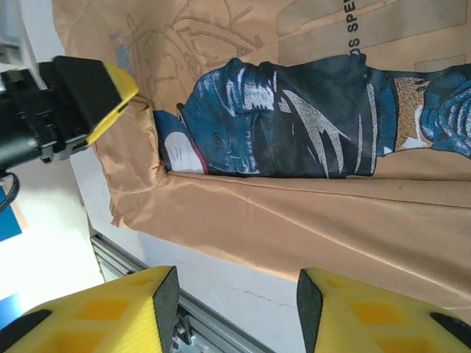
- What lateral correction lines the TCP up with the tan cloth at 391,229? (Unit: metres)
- 0.095 m to the right.
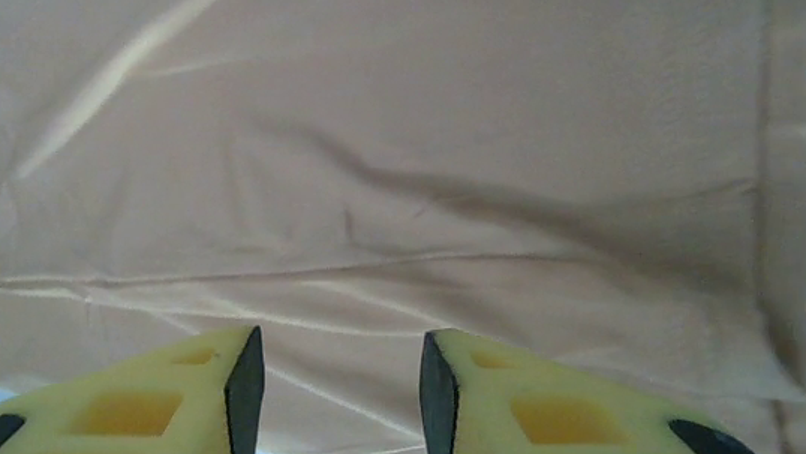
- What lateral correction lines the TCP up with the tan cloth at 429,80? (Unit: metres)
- 0.024 m to the right.
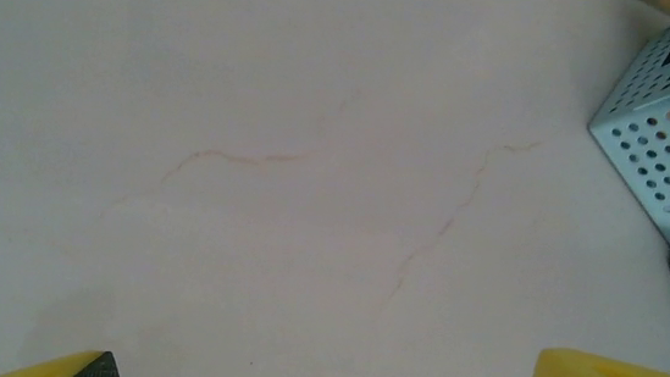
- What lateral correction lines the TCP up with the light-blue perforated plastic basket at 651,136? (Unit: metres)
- 0.282 m to the right.
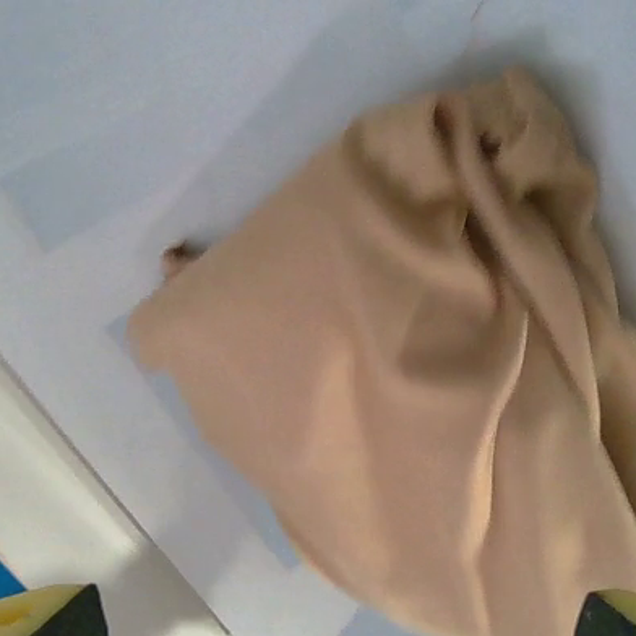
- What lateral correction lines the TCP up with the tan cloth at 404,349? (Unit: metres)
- 0.017 m to the right.
